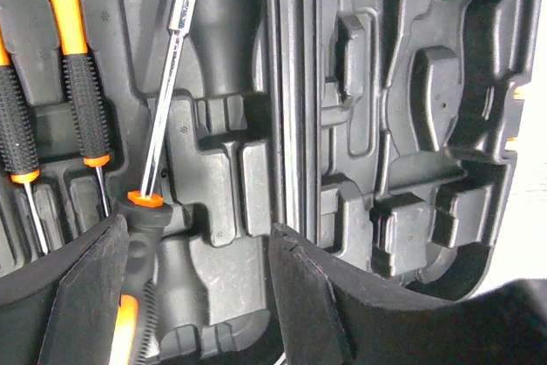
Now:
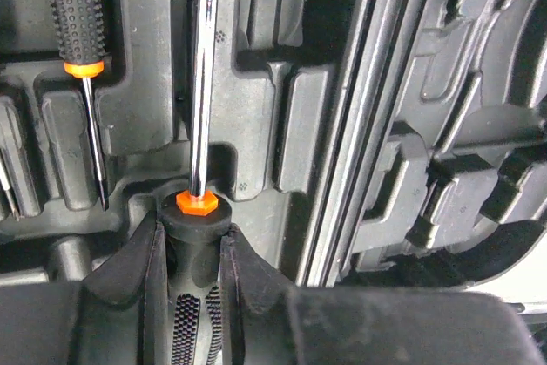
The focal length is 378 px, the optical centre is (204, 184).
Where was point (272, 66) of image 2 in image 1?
[225, 145]
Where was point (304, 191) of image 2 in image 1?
[269, 233]
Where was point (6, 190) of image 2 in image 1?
[45, 252]
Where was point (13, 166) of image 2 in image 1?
[50, 232]
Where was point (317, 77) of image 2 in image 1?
[258, 147]
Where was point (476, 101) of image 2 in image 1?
[393, 152]
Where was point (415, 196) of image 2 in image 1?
[363, 230]
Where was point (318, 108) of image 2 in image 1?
[264, 169]
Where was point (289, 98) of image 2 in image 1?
[242, 165]
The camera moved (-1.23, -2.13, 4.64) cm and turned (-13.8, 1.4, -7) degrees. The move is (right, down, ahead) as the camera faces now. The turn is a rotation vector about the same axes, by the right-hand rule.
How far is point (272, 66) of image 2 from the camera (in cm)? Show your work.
In image 1: (225, 145)
Lens distortion: small
Without the rotation = (225, 145) rotated by (13.8, -1.4, 7) degrees = (227, 52)
Shift in x = 227 - 272 = -45 px
Pixels from centre = 227 - 204 = 23 px
Depth = (focal length * move right - pixels from centre * move ahead) / shift = (378 * (-1.23) - 23 * 4.64) / (-45) = (-464.94 - 106.72) / (-45) = -571.66 / (-45) = 12.7 cm
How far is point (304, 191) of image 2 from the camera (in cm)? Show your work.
In image 1: (269, 233)
Lens distortion: small
Without the rotation = (269, 233) rotated by (13.8, -1.4, 7) degrees = (258, 149)
Shift in x = 258 - 304 = -46 px
Pixels from centre = 258 - 204 = 54 px
Depth = (focal length * move right - pixels from centre * move ahead) / shift = (378 * (-1.23) - 54 * 4.64) / (-46) = (-464.94 - 250.56) / (-46) = -715.5 / (-46) = 15.6 cm
